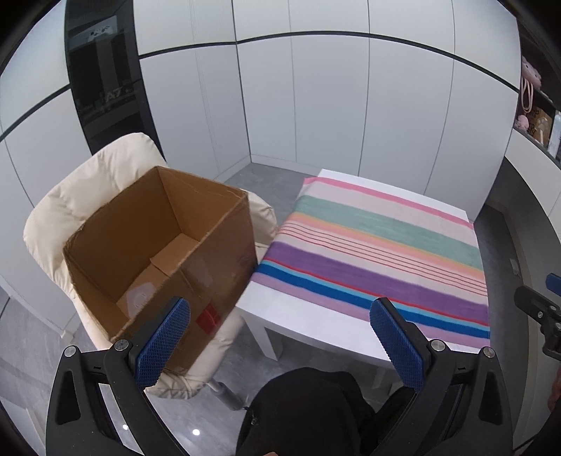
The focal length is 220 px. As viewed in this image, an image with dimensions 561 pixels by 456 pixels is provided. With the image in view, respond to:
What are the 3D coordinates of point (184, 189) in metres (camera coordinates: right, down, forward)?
(-0.203, -0.101, 0.426)

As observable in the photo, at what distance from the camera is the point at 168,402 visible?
1.826ft

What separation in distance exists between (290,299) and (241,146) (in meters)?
1.474

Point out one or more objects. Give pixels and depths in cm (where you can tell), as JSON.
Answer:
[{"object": "dark glass panel", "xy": [102, 81]}, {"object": "open cardboard box", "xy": [164, 252], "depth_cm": 51.3}, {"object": "low white table", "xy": [304, 316], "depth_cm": 35.9}, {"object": "cream padded chair", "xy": [74, 207]}, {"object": "striped cloth", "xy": [378, 249], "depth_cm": 44.9}]

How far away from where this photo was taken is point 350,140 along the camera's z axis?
1.198m

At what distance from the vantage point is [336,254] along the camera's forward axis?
0.448m

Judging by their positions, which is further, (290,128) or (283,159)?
(283,159)

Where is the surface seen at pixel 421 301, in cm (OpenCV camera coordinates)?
(28.6, 13.0, 34.8)

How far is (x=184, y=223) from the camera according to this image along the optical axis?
0.527 metres

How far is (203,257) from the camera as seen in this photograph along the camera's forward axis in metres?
0.275

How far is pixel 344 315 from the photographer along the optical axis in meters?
0.352

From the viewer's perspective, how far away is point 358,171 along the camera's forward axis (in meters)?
1.316

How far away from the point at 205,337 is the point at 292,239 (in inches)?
11.00

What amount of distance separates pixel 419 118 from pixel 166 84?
1380mm

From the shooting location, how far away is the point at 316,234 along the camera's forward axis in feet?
1.616

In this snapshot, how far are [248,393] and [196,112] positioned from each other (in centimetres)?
144.4

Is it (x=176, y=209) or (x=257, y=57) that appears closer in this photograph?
(x=176, y=209)

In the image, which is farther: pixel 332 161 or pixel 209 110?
pixel 332 161
